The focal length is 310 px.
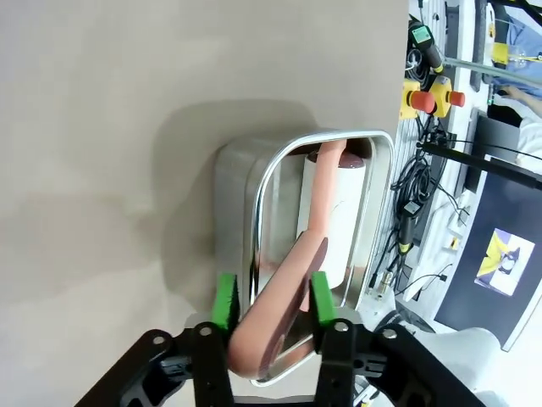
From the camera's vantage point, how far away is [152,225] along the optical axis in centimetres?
16.5

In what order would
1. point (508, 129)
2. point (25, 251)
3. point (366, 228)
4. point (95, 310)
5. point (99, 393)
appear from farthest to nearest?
point (508, 129), point (366, 228), point (95, 310), point (25, 251), point (99, 393)

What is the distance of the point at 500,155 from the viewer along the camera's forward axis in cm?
95.6

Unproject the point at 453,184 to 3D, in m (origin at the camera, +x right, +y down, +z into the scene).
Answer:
(0.627, -0.081, 0.924)

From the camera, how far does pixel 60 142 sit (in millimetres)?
116

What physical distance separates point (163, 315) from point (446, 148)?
63.1cm

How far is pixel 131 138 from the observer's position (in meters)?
0.14

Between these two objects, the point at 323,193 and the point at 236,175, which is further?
the point at 323,193

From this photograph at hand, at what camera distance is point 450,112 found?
737 mm

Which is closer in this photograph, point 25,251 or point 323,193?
point 25,251

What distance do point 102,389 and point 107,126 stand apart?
0.11m

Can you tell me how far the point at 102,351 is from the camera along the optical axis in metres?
0.17

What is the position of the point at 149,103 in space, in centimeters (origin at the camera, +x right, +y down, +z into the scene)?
(-6.0, -5.2, 13.9)

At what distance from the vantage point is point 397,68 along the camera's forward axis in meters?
0.28

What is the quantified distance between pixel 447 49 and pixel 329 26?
2.412 feet

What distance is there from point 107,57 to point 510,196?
39.66 inches

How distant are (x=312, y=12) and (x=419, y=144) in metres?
0.54

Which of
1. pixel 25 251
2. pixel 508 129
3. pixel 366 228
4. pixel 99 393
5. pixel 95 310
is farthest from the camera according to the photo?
pixel 508 129

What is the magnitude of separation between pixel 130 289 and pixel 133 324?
0.03 metres

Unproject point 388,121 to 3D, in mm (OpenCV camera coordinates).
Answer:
(122, -89, 295)

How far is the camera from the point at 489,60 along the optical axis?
82.5 centimetres

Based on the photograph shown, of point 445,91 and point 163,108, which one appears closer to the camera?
point 163,108

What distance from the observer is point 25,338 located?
0.13 m
